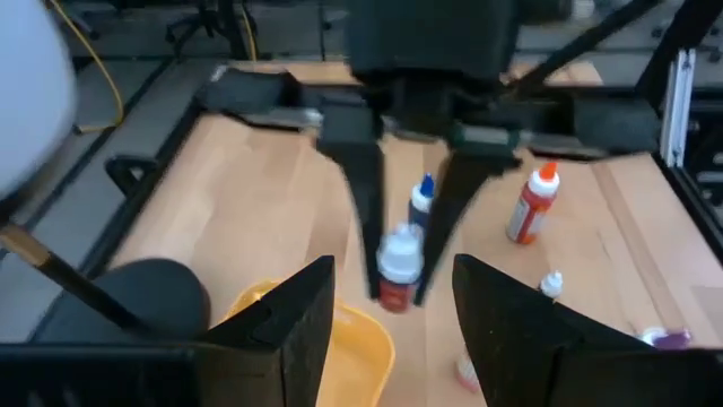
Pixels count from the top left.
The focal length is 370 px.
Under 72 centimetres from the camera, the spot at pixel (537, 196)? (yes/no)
yes
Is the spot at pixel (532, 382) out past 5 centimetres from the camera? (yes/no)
yes
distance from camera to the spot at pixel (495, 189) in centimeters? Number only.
49.4
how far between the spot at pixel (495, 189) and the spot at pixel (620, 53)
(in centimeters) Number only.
249.6
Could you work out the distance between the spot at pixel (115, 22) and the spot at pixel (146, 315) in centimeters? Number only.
354.4
